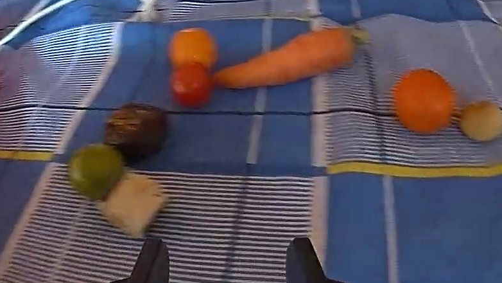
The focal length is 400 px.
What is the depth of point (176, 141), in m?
0.248
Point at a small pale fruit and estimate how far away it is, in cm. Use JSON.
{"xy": [482, 121], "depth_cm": 19.6}
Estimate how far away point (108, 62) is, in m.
0.319
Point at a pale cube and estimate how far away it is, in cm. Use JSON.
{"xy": [135, 203], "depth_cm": 18.8}
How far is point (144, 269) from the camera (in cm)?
10.0
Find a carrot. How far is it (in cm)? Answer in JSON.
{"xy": [285, 64], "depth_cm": 25.9}
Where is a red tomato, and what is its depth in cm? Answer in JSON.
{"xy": [191, 82], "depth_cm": 25.7}
